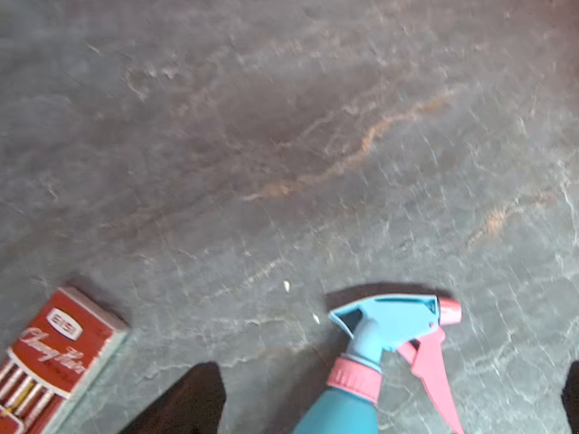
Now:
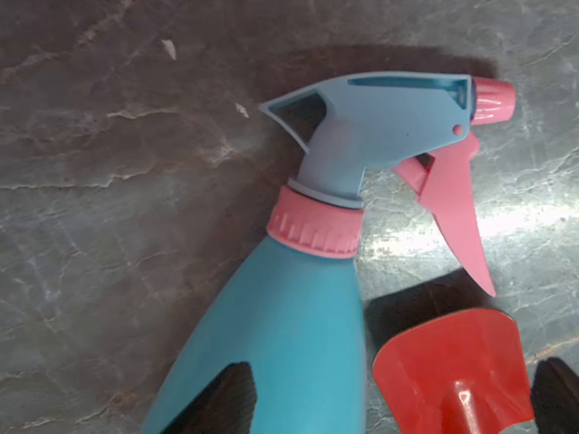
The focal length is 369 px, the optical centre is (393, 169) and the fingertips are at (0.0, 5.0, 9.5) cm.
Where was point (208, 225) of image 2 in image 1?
[283, 397]
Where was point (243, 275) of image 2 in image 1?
[307, 419]
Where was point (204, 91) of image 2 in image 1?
[299, 307]
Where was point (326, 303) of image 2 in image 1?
[361, 426]
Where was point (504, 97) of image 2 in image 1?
[455, 307]
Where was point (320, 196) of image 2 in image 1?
[359, 360]
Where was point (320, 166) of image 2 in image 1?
[359, 345]
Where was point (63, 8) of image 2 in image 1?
[243, 267]
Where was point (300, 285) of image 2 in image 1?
[347, 412]
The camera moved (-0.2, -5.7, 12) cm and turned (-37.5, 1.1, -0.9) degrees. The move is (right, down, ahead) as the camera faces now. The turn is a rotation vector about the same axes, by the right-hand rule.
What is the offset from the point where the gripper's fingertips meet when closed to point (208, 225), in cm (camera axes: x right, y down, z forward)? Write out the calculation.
Same point in image 1: (283, 397)
Lens distortion: small, but non-square pixels can throw off triangulation
Estimated depth ~ 14.7 cm
Right of the camera = (x - centre x) * depth / focal length = (208 - 393) * 14.7 / 369 = -7.4 cm
Down from the camera = (y - centre y) * depth / focal length = (225 - 169) * 14.7 / 369 = 2.2 cm
From the fingertips = (right, down, depth) - fingertips = (-7.4, 2.2, 14.7) - (0.0, 5.0, 9.5) = (-7.4, -2.8, 5.2) cm
Between the fingers? no
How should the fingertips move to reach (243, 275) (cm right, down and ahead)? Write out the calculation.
Same point in image 1: (307, 419)
Lens distortion: small, but non-square pixels can throw off triangulation
Estimated depth ~ 11.9 cm
Right of the camera ~ -4.8 cm
Down from the camera ~ 3.2 cm
From the fingertips = (right, down, depth) - fingertips = (-4.8, 3.2, 11.9) - (0.0, 5.0, 9.5) = (-4.8, -1.8, 2.4) cm
Between the fingers? no
